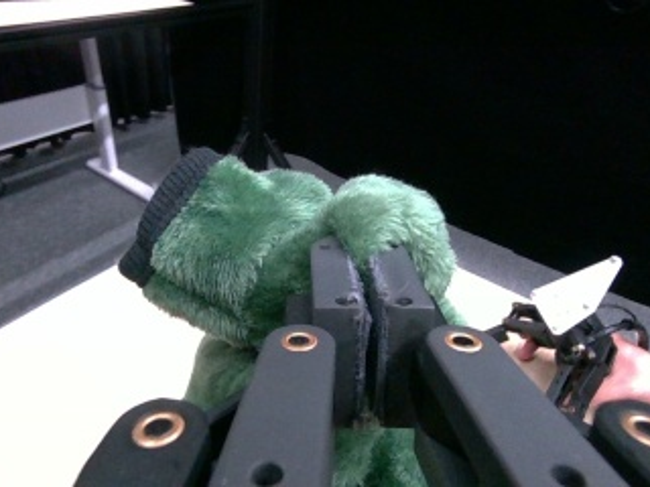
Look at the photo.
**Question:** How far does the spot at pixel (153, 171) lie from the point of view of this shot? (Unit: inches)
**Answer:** 79.4 in

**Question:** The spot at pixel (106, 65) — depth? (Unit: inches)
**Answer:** 82.7 in

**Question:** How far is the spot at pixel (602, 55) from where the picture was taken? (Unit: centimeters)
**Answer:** 105.6 cm

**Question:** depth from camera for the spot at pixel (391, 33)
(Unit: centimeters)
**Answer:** 133.5 cm

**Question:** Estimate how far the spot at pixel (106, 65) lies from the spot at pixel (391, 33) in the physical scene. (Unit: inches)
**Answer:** 58.6 in

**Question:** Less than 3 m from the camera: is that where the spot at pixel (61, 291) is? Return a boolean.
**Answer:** true

